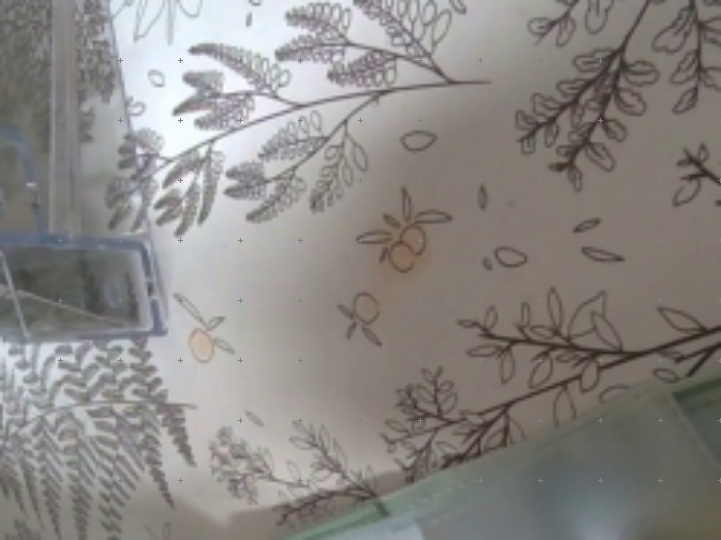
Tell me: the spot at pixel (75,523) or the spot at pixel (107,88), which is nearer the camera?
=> The spot at pixel (107,88).
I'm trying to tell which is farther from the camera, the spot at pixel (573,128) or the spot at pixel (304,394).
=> The spot at pixel (304,394).
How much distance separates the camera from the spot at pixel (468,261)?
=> 10.3 centimetres.
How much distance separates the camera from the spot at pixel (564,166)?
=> 9.0 centimetres.
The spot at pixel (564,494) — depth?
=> 9.7 centimetres.
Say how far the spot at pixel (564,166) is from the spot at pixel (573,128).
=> 0.5 centimetres.
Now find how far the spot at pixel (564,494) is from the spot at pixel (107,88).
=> 13.4 centimetres.
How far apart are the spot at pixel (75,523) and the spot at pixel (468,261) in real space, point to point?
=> 18.0 centimetres.
